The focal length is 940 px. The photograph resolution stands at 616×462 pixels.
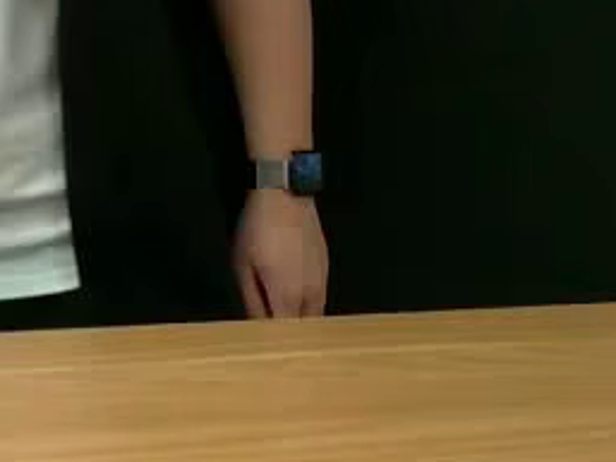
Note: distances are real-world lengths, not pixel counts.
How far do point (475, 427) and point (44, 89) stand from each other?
1.230 feet

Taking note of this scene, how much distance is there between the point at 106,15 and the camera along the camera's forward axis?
2.052 ft

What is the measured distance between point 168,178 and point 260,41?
0.114 metres

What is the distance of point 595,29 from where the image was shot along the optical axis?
73.9 centimetres

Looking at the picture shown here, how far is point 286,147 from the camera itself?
65.7 cm

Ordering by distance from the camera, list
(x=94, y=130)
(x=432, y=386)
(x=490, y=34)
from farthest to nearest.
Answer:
(x=490, y=34)
(x=94, y=130)
(x=432, y=386)

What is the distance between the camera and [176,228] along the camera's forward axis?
67.3 centimetres

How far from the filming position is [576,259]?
78.8 cm

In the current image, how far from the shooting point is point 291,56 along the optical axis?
0.653 metres

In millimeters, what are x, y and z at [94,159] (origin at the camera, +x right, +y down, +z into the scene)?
(-148, -49, 653)

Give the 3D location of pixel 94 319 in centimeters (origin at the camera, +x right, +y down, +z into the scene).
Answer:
(-16.0, 6.7, 69.6)

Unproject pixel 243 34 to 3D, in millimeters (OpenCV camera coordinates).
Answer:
(-44, -134, 650)

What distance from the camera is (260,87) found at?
653 mm

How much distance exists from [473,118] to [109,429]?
403mm

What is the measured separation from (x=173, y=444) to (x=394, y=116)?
36.9 centimetres

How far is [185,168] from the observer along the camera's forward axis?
66.7 centimetres

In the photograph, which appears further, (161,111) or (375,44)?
(375,44)

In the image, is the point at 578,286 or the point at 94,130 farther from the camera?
the point at 578,286

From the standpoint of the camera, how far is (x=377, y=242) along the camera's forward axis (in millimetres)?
793

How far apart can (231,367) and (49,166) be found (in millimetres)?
207

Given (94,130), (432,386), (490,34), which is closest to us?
(432,386)

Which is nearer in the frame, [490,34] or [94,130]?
[94,130]

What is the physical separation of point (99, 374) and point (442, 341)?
0.723 ft
